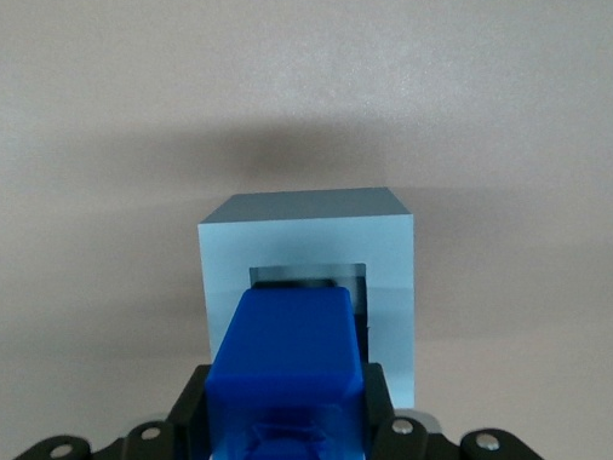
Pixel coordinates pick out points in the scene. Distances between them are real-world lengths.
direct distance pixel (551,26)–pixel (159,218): 24.4 centimetres.
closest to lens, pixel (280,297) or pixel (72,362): Pixel (280,297).
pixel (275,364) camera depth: 14.3 centimetres.
